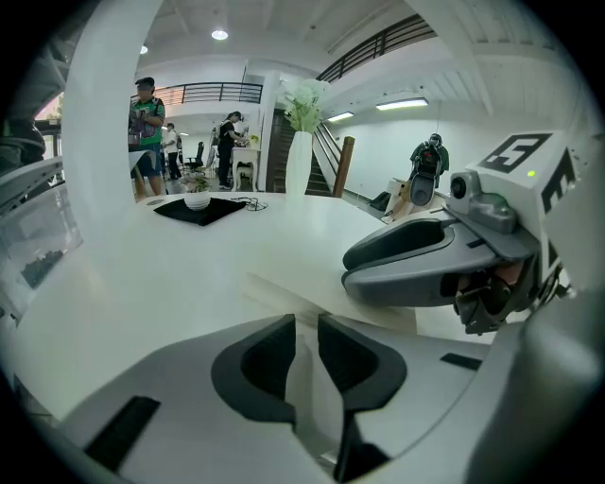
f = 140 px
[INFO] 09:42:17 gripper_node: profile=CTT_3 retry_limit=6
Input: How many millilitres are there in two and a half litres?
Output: There are 2,500 millilitres in two and a half litres.
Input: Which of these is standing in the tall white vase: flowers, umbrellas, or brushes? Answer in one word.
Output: Flowers
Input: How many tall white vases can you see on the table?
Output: Just one.
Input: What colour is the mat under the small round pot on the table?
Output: The mat under the small pot is black.
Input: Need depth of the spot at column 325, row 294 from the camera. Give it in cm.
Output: about 14.6 centimeters
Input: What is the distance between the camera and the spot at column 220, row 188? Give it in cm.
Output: about 254.3 centimeters
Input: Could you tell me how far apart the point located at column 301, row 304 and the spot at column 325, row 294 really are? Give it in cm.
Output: about 3.1 centimeters
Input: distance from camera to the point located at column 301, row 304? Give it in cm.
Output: about 13.0 centimeters
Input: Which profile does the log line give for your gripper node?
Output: The log line gives the profile as CTT_3.
